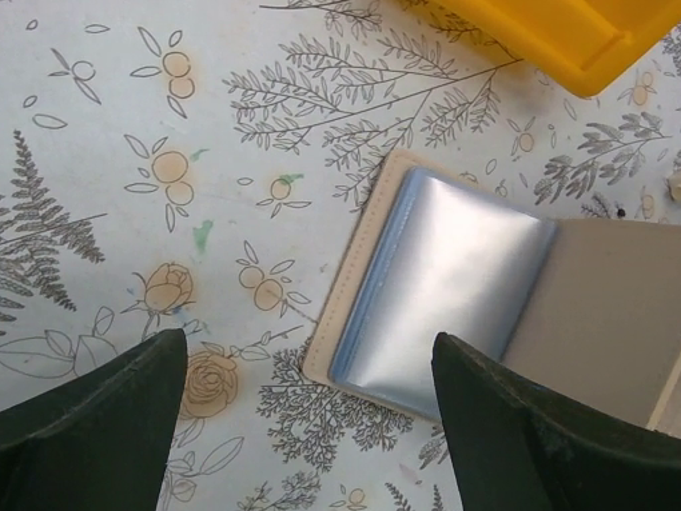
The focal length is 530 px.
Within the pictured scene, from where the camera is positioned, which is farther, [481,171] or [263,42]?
[481,171]

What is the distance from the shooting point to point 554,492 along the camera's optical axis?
7.6cm

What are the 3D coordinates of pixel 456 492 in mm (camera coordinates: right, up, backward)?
(57, -118, -256)

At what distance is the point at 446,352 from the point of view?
0.136 meters

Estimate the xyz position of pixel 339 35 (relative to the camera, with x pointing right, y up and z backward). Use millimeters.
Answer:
(0, 89, -216)

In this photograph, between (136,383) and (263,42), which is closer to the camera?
(136,383)

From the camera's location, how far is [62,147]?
172mm

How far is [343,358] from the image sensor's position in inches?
8.75

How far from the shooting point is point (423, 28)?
0.770ft

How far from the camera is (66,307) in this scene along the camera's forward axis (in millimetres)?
174

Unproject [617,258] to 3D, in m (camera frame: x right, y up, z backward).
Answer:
(0.100, -0.001, -0.193)

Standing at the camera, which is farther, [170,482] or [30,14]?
[170,482]

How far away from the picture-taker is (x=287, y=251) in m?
0.210

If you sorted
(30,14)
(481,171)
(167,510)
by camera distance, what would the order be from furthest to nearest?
(481,171) > (167,510) > (30,14)

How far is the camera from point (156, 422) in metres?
0.120

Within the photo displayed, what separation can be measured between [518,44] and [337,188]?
9.5 centimetres

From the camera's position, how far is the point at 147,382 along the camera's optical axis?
4.45 inches

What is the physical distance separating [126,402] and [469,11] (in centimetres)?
18.8

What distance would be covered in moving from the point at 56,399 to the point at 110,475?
0.057 ft

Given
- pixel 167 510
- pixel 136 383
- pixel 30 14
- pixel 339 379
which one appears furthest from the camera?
pixel 339 379

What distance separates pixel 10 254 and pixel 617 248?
0.212 meters

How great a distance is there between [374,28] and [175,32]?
8.3cm

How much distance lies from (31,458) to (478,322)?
0.189 meters
